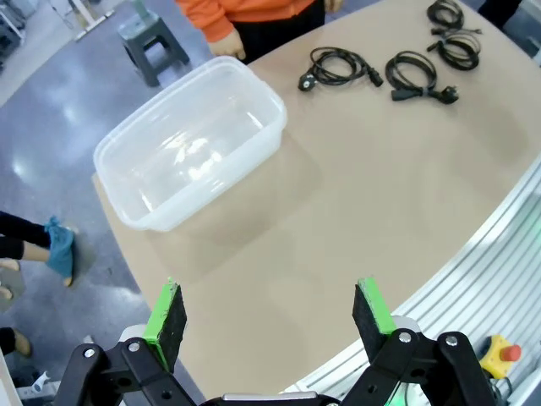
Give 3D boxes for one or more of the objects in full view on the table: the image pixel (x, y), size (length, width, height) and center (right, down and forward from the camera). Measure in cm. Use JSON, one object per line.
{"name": "clear plastic bin", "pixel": [204, 133], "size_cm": [33.5, 21.7, 11.9], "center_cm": [-14.8, -10.0, 54.7]}

